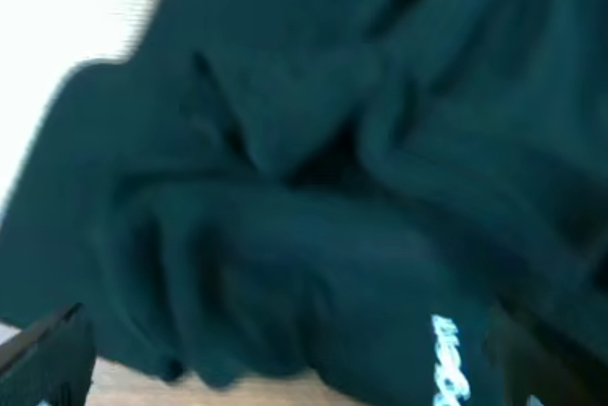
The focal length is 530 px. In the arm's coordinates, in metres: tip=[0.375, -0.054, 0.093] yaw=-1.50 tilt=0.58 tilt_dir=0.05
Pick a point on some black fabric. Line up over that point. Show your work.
Black fabric: pixel (451, 109)
Spot straight below the gripper: (289, 279)
Gap right in the image ≈ 0.058 m
Gap up in the image ≈ 0.058 m
Image right, in the arm's axes = (cos(yaw), sin(yaw)) = (cos(-1.50), sin(-1.50)) = (0.071, -0.997)
Image up, in the arm's axes = (-sin(yaw), cos(yaw)) = (0.997, 0.071)
Move = gap right · image right + gap up · image up = 0.058 · (0.071, -0.997) + 0.058 · (0.997, 0.071) = (0.062, -0.054) m
New position = tip + move = (0.375, -0.054) + (0.062, -0.054) = (0.437, -0.108) m
Length of the move = √(0.062² + (-0.054)²) = 0.082 m
Lined up to begin with (within 0.02 m)? 0.082 ≥ 0.02, so no
